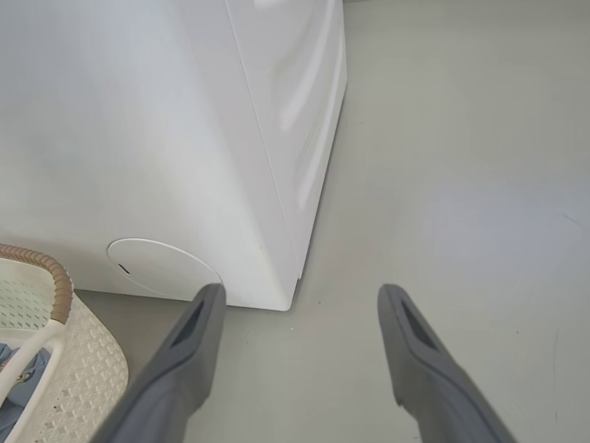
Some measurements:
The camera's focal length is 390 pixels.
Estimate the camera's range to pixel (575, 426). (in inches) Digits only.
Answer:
10.7
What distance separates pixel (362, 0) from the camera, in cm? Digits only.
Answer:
78.0
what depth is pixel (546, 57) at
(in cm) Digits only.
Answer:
56.6
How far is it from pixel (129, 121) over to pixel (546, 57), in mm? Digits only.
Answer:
614
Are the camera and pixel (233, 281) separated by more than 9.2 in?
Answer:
yes
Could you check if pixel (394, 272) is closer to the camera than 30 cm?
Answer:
no
